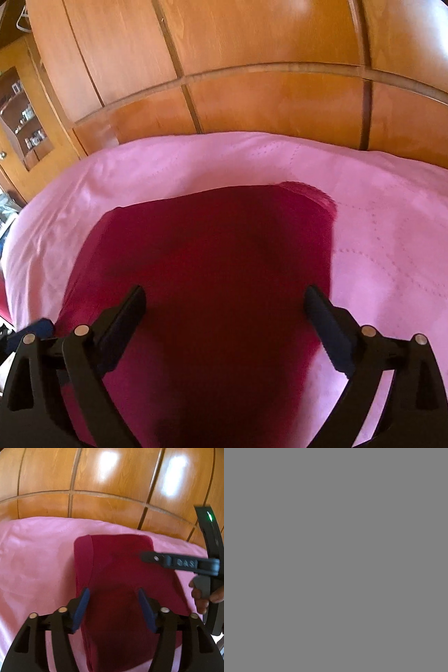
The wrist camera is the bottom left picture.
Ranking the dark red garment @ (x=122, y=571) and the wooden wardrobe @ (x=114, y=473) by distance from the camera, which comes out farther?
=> Farther: the wooden wardrobe
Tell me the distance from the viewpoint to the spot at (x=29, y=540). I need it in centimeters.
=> Roughly 24.5 centimeters.
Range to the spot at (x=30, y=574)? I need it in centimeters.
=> I'd estimate 17.2 centimeters.
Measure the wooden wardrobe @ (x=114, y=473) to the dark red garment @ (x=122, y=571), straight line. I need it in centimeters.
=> They're about 42.1 centimeters apart.
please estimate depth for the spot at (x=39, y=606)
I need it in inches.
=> That's 5.3 inches.
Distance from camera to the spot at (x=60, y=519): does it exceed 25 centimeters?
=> Yes
